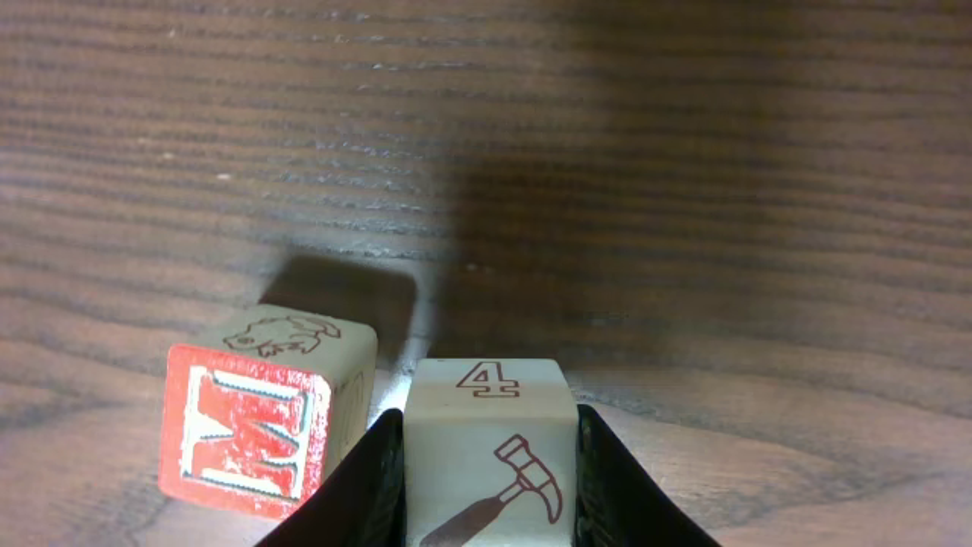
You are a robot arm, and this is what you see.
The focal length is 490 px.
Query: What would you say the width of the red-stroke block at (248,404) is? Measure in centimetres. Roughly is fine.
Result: 3 cm
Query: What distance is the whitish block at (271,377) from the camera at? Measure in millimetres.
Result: 86 mm
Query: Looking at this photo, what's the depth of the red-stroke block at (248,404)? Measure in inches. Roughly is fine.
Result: 3 in
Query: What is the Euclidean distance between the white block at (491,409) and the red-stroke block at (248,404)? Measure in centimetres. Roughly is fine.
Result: 4 cm
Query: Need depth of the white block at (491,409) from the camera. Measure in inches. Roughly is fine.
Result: 3 in
